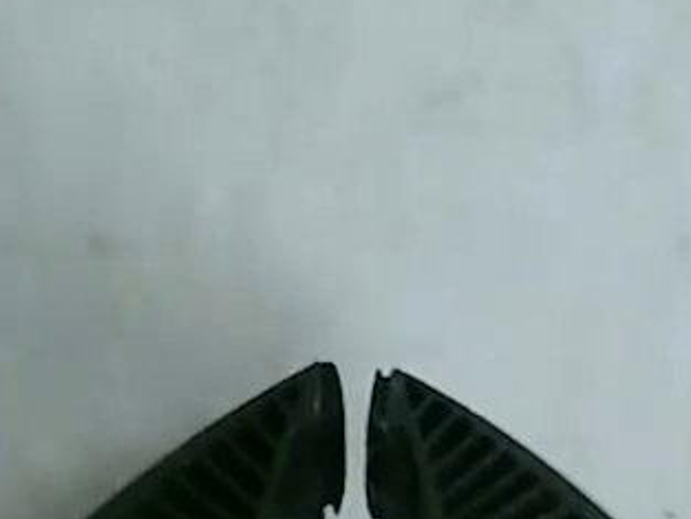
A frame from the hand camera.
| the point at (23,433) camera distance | 149 millimetres |
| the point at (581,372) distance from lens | 171 millimetres |
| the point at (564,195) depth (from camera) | 170 millimetres |
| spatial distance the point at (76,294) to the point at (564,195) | 81 millimetres |
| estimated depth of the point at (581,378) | 171 millimetres |
